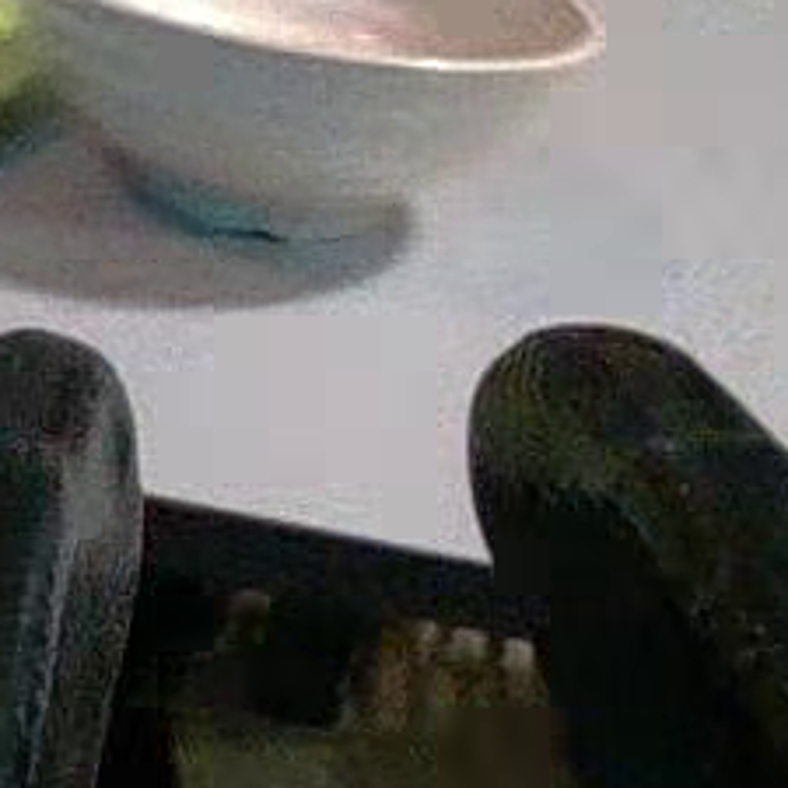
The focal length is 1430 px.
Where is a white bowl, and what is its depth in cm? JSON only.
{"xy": [278, 61], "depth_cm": 30.4}
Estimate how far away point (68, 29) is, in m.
0.320
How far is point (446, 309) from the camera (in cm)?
34.7
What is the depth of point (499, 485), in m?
0.100
